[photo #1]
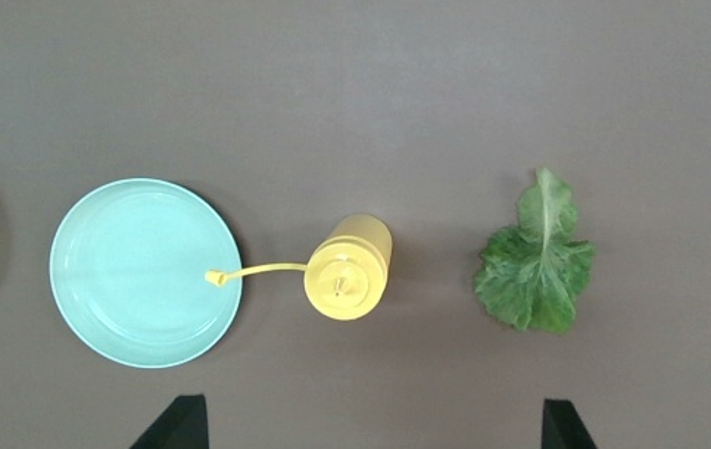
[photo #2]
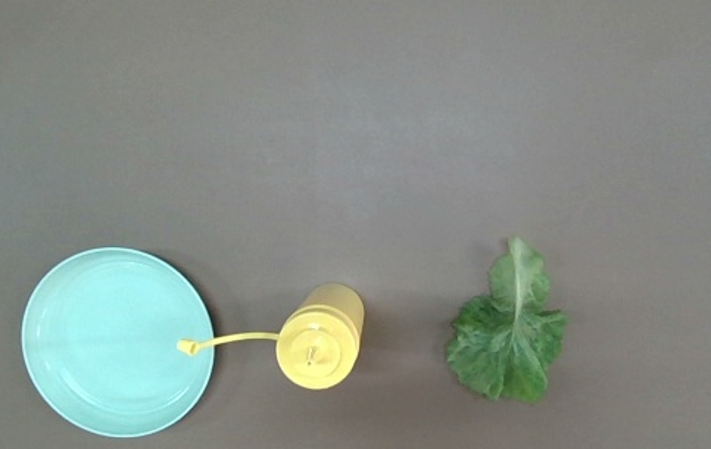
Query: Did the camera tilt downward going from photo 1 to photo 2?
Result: no
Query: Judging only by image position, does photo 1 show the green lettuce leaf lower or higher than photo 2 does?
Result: higher
